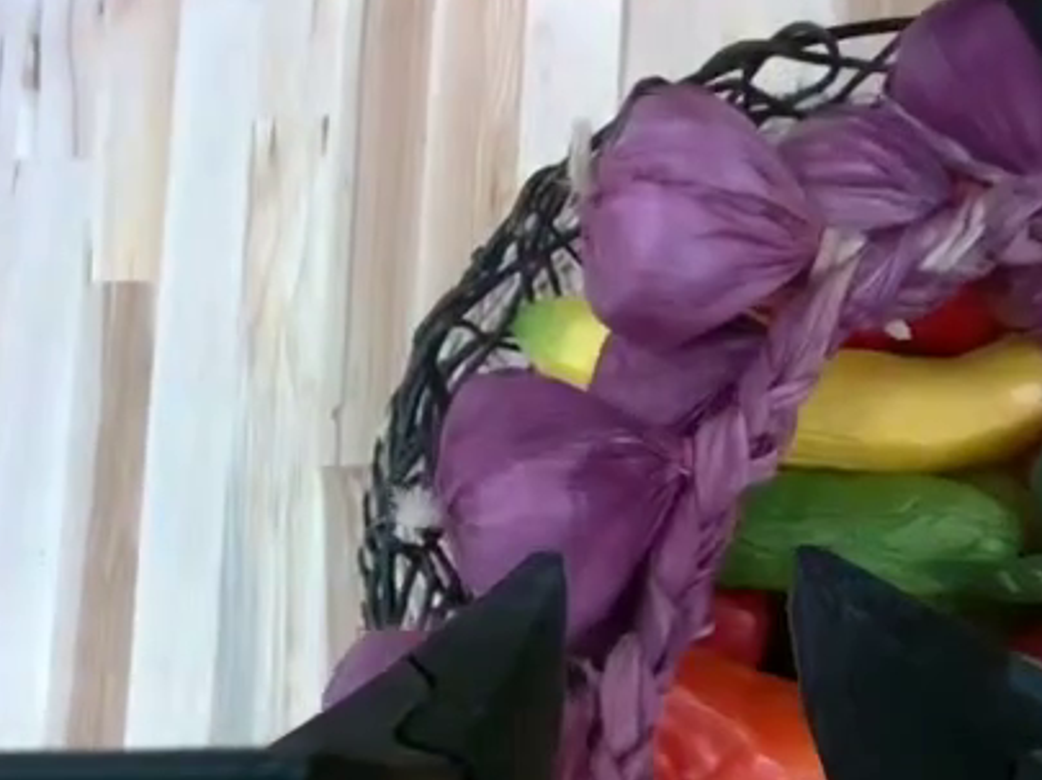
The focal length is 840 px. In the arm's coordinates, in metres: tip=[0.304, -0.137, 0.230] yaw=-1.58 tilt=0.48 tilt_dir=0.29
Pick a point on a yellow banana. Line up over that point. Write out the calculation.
Yellow banana: pixel (904, 413)
Spot straight below the gripper: (695, 569)
Error right in the picture: about 0.054 m
Error up in the picture: about 0.038 m
Picture right, in the arm's axes = (cos(yaw), sin(yaw)) = (cos(-1.58), sin(-1.58)) = (-0.009, -1.000)
Picture up, in the arm's axes = (-sin(yaw), cos(yaw)) = (1.000, -0.009)
Move = error right * picture right + error up * picture up = 0.054 * (-0.009, -1.000) + 0.038 * (1.000, -0.009) = (0.038, -0.054) m
Goal = tip + move = (0.304, -0.137) + (0.038, -0.054) = (0.342, -0.191) m
Length of the move = sqrt(0.038^2 + (-0.054)^2) = 0.066 m
Lined up already (within 0.02 m)? 0.066 >= 0.02, so no
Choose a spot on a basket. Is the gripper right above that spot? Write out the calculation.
Basket: pixel (526, 263)
Spot straight below the gripper: (695, 569)
Error right in the picture: about -0.055 m
Error up in the picture: about 0.090 m
Picture right, in the arm's axes = (cos(yaw), sin(yaw)) = (cos(-1.58), sin(-1.58)) = (-0.009, -1.000)
Picture up, in the arm's axes = (-sin(yaw), cos(yaw)) = (1.000, -0.009)
Move = error right * picture right + error up * picture up = -0.055 * (-0.009, -1.000) + 0.090 * (1.000, -0.009) = (0.090, 0.054) m
Goal = tip + move = (0.304, -0.137) + (0.090, 0.054) = (0.394, -0.083) m
Length of the move = sqrt(0.090^2 + 0.054^2) = 0.105 m
Lined up (within 0.02 m)? 0.105 >= 0.02, so no
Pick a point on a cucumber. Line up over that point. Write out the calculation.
Cucumber: pixel (914, 526)
Spot straight below the gripper: (695, 569)
Error right in the picture: about 0.056 m
Error up in the picture: about 0.009 m
Picture right, in the arm's axes = (cos(yaw), sin(yaw)) = (cos(-1.58), sin(-1.58)) = (-0.009, -1.000)
Picture up, in the arm's axes = (-sin(yaw), cos(yaw)) = (1.000, -0.009)
Move = error right * picture right + error up * picture up = 0.056 * (-0.009, -1.000) + 0.009 * (1.000, -0.009) = (0.008, -0.056) m
Goal = tip + move = (0.304, -0.137) + (0.008, -0.056) = (0.312, -0.193) m
Length of the move = sqrt(0.008^2 + (-0.056)^2) = 0.057 m
Lined up already (within 0.02 m)? 0.057 >= 0.02, so no
